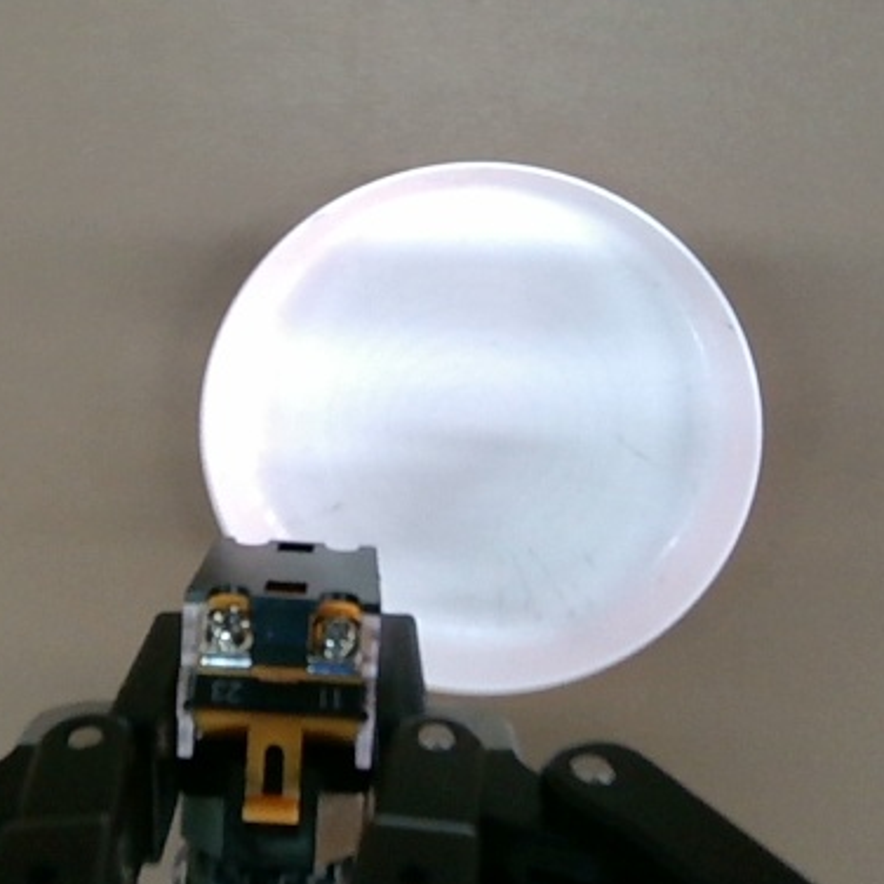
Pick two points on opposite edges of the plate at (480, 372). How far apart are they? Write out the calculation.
True span ≈ 18.4 cm
Edges: (272, 250), (711, 578)
Span in pixels = √((711 − 272)² + (578 − 250)²) = 548 px
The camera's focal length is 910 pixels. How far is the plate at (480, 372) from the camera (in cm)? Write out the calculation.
Depth = focal length × true span ÷ span in pixels = 910 × 18.4 ÷ 548 = 30.6 cm
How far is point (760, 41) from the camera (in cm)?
28.3
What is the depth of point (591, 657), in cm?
31.9
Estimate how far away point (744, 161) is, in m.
0.29
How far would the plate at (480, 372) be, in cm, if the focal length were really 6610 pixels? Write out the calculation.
Depth = focal length × true span ÷ span in pixels = 6610 × 18.4 ÷ 548 = 221.9 cm
